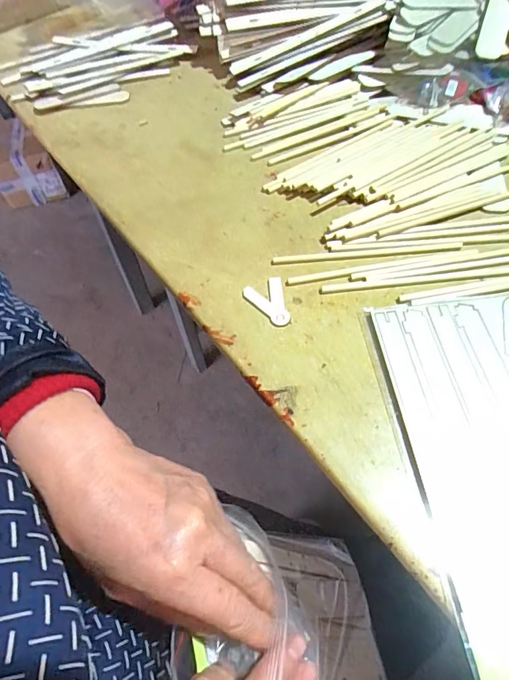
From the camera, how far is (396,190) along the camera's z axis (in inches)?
14.23

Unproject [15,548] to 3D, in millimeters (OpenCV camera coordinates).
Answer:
(-85, 73, 148)

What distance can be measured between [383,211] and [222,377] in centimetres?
75.7

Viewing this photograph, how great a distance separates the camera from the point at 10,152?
1.396 metres

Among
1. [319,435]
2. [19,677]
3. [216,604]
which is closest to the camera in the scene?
[19,677]

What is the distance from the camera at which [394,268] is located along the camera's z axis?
0.326 m

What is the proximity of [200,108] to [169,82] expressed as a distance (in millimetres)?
79

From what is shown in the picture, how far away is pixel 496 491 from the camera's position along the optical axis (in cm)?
22.9

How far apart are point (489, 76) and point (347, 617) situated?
1.821 ft

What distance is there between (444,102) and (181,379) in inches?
32.25

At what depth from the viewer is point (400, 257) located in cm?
33.2

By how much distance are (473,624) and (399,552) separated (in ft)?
0.136

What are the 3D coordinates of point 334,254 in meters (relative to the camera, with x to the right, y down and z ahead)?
(0.064, -0.069, 0.337)

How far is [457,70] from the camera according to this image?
0.462 m

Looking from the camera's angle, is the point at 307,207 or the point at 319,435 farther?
the point at 307,207

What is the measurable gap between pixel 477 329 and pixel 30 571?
282 millimetres

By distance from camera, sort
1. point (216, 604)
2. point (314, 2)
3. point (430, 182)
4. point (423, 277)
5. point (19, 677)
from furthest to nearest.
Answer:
point (314, 2) → point (430, 182) → point (423, 277) → point (216, 604) → point (19, 677)

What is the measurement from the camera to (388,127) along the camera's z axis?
42.9cm

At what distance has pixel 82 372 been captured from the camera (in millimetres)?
280

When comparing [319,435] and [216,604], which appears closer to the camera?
[216,604]

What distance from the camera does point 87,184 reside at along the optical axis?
41.5cm

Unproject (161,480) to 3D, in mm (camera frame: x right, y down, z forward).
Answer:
(-54, 81, 243)

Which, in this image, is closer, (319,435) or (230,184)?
(319,435)
